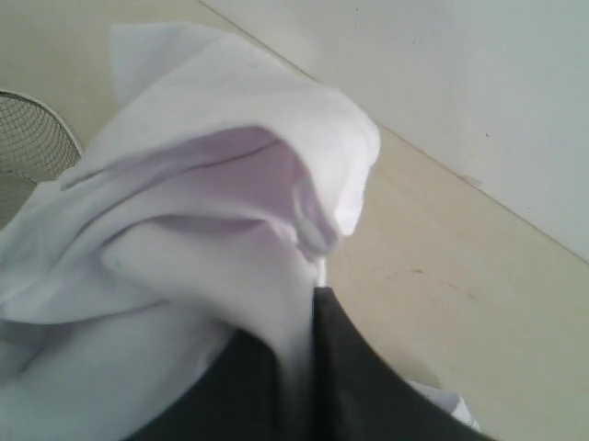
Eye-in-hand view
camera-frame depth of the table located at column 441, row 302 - 40.4 cm
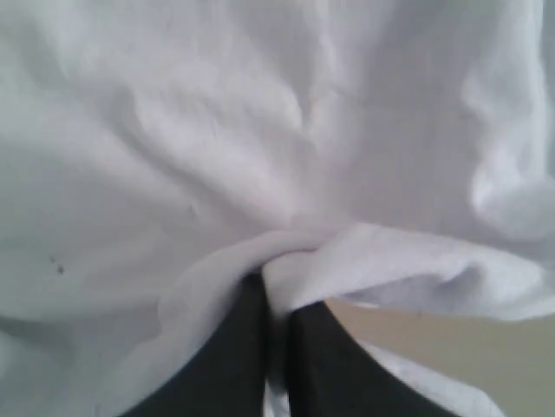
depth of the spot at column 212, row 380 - 6.9 cm
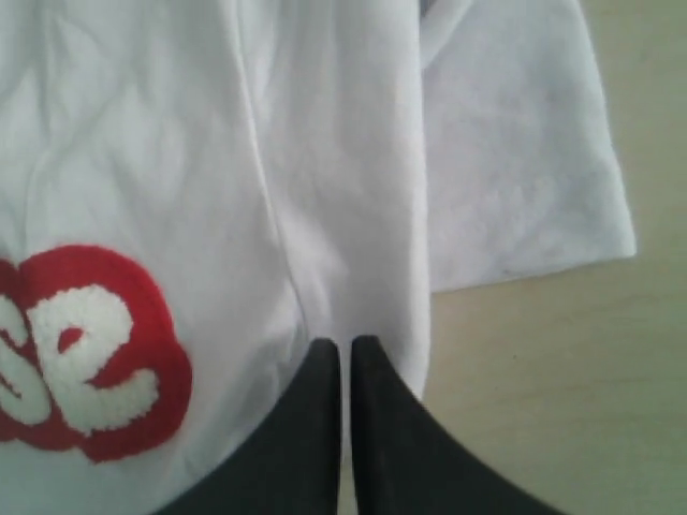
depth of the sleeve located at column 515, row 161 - 12.9 cm
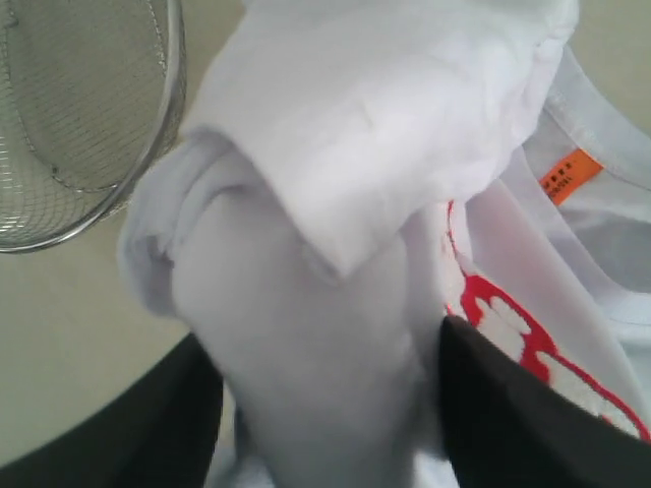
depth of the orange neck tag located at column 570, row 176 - 24.8 cm
